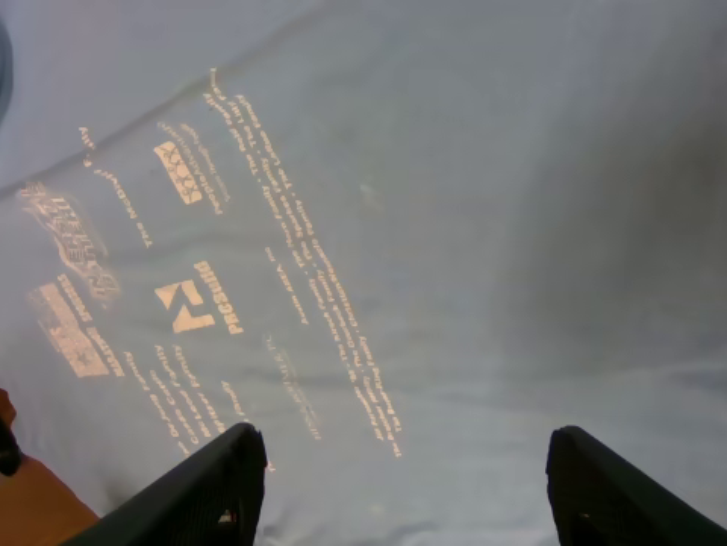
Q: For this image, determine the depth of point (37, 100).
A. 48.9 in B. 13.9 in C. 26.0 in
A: B
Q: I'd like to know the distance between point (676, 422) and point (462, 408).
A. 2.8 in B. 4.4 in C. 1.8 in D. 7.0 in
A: B
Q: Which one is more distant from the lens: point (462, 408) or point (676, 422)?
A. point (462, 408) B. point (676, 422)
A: A
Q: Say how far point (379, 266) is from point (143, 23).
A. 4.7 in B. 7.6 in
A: B
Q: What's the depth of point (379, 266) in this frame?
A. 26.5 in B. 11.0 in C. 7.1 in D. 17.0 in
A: B
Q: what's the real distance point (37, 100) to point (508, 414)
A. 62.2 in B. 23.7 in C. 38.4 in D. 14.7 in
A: D
